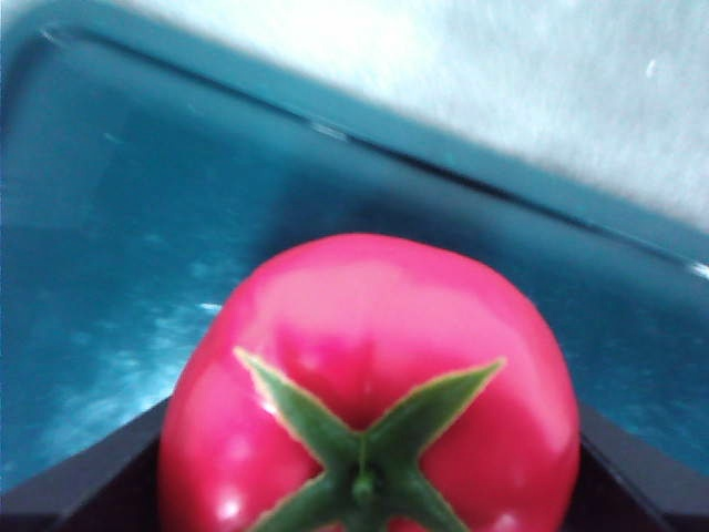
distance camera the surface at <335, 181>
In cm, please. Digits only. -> 14
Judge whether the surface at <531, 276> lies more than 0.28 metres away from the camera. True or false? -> false
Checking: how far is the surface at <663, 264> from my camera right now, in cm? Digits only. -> 14
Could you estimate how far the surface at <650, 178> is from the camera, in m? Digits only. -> 0.14
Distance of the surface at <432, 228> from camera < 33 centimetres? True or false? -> true
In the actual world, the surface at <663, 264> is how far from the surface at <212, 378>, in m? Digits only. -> 0.12
